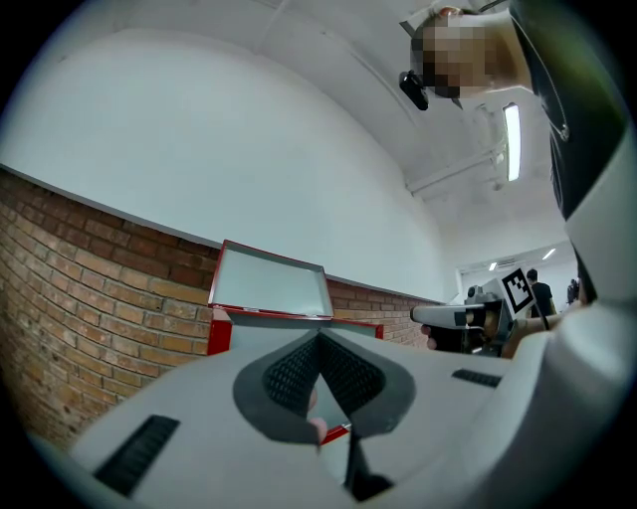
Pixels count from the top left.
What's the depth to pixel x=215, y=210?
40.3 centimetres
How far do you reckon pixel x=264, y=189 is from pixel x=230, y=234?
21.8 centimetres
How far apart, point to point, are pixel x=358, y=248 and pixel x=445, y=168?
172.0 centimetres
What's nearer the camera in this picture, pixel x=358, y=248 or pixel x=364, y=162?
pixel x=358, y=248
